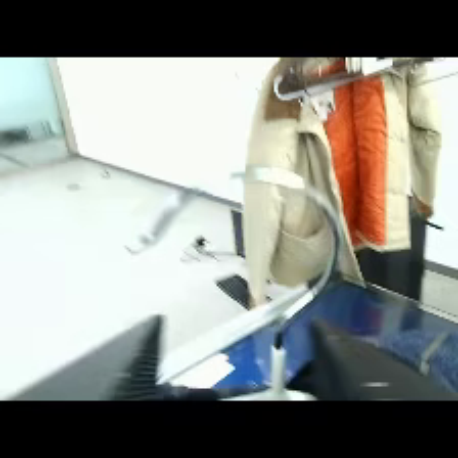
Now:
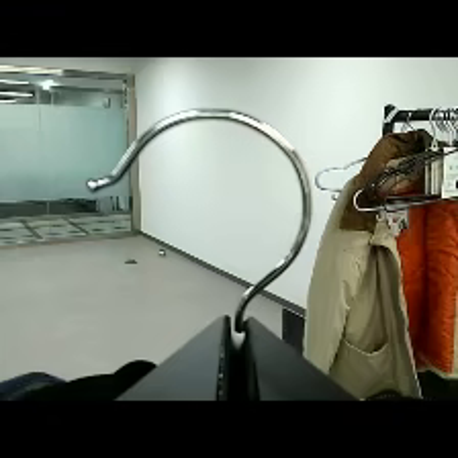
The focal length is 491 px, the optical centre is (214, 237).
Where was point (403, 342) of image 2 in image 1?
[339, 224]
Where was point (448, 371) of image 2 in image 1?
[382, 243]
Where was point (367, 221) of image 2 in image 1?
[291, 109]
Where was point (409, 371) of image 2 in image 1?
[347, 250]
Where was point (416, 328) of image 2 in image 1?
[351, 208]
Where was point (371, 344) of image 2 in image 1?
[308, 230]
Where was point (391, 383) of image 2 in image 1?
[331, 264]
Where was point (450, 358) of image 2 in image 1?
[383, 232]
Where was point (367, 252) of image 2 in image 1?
[295, 141]
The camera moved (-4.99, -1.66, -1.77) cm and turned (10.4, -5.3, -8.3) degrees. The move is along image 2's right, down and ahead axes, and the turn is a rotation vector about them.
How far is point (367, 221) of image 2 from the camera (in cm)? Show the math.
Match in image 1: (291, 109)
Lens distortion: small
Corrected for the turn = (291, 109) rotated by (-10.4, 5.3, 8.3) degrees = (347, 214)
Disparity in x = 347 - 367 = -20 px
Pixels from centre = 347 - 214 = 133 px
Depth = (focal length * move right - pixels from centre * move ahead) / disparity = (491 * (-4.99) - 133 * (-1.77)) / (-20) = (-2450.09 - (-235.41)) / (-20) = -2214.68 / (-20) = 110.7 cm
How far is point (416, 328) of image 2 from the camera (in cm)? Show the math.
Match in image 1: (351, 208)
Lens distortion: small
Corrected for the turn = (351, 208) rotated by (-10.4, 5.3, 8.3) degrees = (399, 322)
Disparity in x = 399 - 416 = -17 px
Pixels from centre = 399 - 214 = 185 px
Depth = (focal length * move right - pixels from centre * move ahead) / disparity = (491 * (-4.99) - 185 * (-1.77)) / (-17) = (-2450.09 - (-327.45)) / (-17) = -2122.64 / (-17) = 124.9 cm
